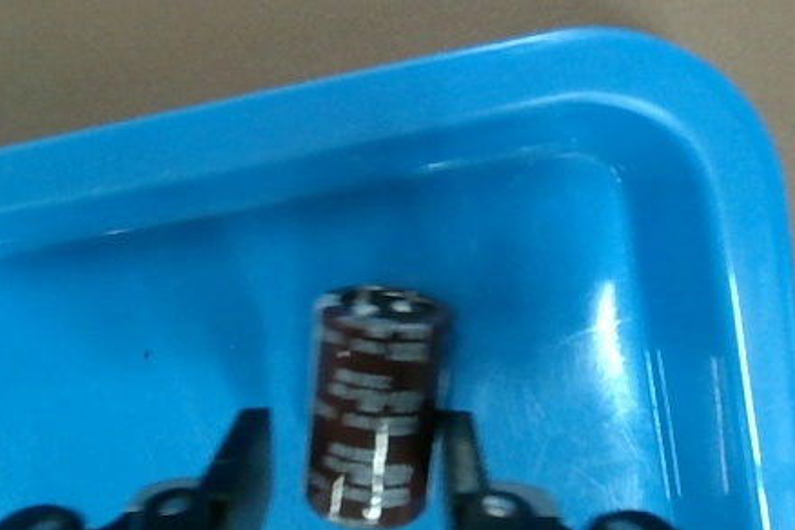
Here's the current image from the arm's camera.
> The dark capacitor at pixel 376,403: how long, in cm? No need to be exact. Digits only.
5
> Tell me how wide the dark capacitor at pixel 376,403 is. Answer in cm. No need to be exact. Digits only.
3
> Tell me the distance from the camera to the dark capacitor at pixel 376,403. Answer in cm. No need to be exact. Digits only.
14
